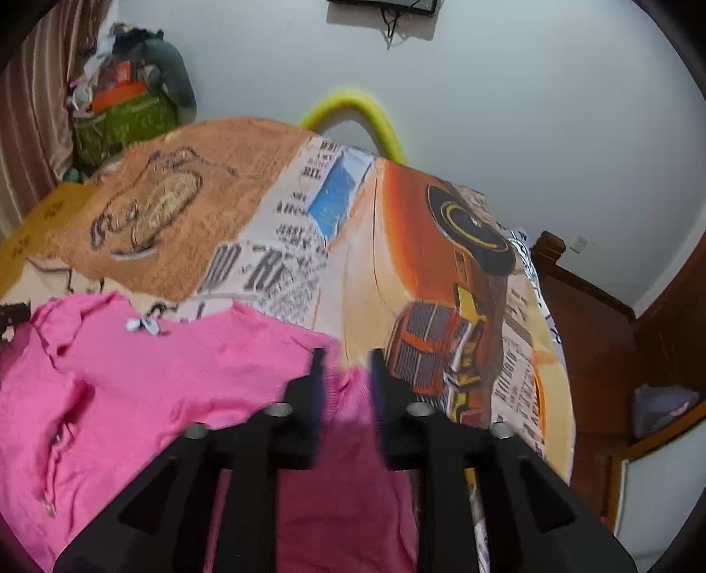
Looking through the camera, the yellow curved bar at (355, 100) is about 882 mm away.
The depth at the point at (542, 331) is 275 mm.
In the depth comparison of the point at (141, 121) and the point at (145, 239), the closer one is the point at (145, 239).
Comparing the point at (562, 200) with the point at (476, 445), the object at greater depth is the point at (562, 200).
Measured from the camera, the point at (344, 338) is 180 mm away.
